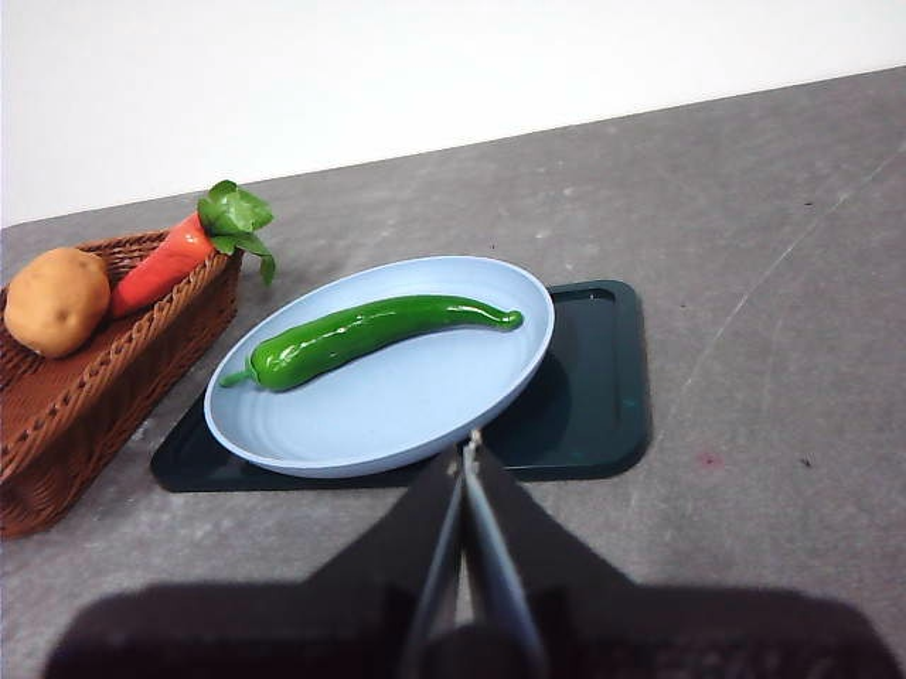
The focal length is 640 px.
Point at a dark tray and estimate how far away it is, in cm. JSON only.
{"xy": [576, 425], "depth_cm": 30.7}
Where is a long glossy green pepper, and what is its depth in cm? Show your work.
Position in the image: (313, 347)
Edges: (243, 368), (486, 304)
Span in pixels = √((486 - 243)² + (368 - 304)²) = 251 px
Real span ≈ 14.7 cm
Distance from the camera = focal length · real span / span in pixels = 640 · 14.7 / 251 = 37.5 cm
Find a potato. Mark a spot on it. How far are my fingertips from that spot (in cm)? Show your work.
Where the fingertips would meet: pixel (469, 490), depth ≈ 12.3 cm
Potato: pixel (58, 297), depth ≈ 45.1 cm
Forward = object depth - fingertip depth = 45.1 - 12.3 = 32.8 cm
Right of the fingertips ≈ -28.6 cm
Down from the fingertips ≈ -5.8 cm
Total distance = √(forward² + right² + down²) = √(32.8² + (-28.6)² + (-5.8)²) = 43.9 cm
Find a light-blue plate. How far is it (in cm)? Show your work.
Position in the image: (406, 399)
Edges: (212, 432), (553, 304)
Span in pixels = √((553 - 212)² + (432 - 304)²) = 364 px
Real span ≈ 18.9 cm
Distance from the camera = focal length · real span / span in pixels = 640 · 18.9 / 364 = 33.2 cm
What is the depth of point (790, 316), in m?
0.343
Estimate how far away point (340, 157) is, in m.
0.775
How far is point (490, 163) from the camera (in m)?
0.666
